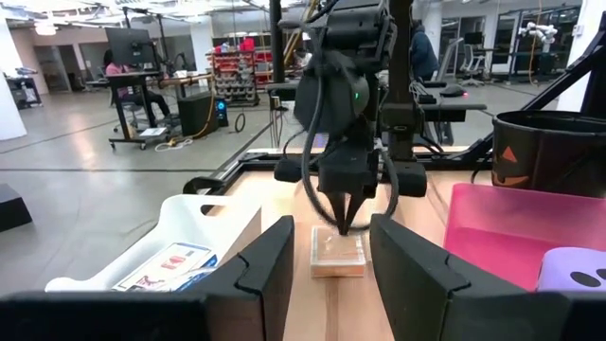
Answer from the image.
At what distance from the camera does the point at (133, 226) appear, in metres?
2.152 metres

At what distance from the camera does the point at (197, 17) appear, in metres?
4.825 metres

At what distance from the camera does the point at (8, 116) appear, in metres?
4.408 metres

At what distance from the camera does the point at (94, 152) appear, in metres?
3.898 metres

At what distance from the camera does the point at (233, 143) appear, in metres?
3.894 metres

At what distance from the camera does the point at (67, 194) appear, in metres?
2.735 metres

